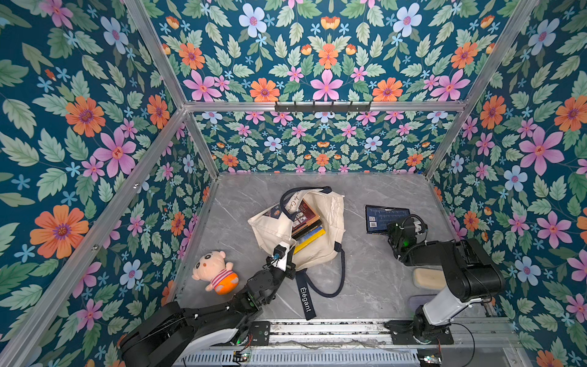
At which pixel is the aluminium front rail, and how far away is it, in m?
(474, 341), 0.693 m
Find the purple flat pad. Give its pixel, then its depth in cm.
(414, 301), 78.7 cm
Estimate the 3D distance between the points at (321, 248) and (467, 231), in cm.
65.3
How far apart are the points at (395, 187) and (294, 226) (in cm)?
60.4
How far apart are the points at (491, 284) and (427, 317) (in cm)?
24.6
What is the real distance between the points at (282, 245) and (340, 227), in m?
0.268
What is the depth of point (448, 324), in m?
0.645
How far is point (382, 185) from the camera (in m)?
1.180
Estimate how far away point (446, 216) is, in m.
1.110
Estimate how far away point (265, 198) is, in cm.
112.3
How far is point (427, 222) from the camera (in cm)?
103.4
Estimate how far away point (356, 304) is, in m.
0.819
